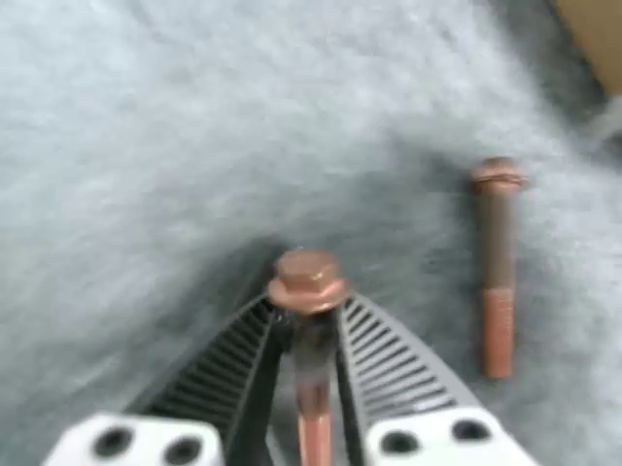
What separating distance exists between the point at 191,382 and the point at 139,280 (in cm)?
7.1

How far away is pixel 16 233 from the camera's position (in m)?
0.154

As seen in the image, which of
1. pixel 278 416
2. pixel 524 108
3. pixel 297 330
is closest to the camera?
pixel 297 330

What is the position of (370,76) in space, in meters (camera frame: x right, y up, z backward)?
(0.023, 0.061, -0.168)

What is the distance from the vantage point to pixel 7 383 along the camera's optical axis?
5.64 inches

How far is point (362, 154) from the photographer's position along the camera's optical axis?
162 millimetres

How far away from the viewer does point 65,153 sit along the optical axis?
160 millimetres

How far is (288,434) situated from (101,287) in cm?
8.0

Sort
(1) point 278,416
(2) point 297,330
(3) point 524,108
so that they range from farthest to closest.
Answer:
(3) point 524,108
(1) point 278,416
(2) point 297,330

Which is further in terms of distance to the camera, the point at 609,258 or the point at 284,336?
the point at 609,258

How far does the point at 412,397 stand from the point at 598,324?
10.5cm

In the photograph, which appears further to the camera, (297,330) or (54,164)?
(54,164)

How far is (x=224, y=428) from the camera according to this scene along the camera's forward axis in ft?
0.261

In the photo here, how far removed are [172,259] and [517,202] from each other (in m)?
0.125

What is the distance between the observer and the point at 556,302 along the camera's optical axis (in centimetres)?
15.2

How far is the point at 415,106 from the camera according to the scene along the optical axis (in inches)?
6.54

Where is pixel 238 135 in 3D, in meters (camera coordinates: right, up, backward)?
(-0.027, 0.037, -0.162)

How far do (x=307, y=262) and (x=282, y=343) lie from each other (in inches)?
0.84

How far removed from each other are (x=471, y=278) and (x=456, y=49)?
0.089m

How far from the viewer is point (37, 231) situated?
0.154 metres

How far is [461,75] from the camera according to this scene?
0.169 metres

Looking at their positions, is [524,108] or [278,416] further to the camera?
[524,108]

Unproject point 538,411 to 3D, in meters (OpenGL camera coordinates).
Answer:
(0.075, -0.058, -0.144)
